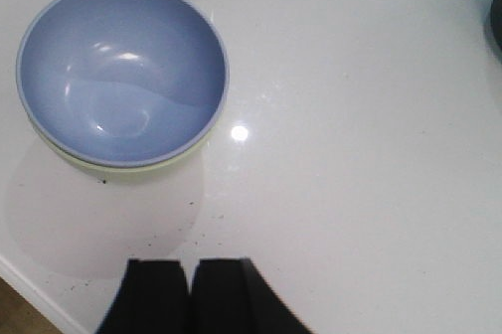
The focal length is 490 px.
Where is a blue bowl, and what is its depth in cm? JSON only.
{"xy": [122, 66], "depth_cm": 37.1}
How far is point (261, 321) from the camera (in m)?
0.09
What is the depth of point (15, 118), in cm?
37.9
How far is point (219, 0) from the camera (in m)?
0.45
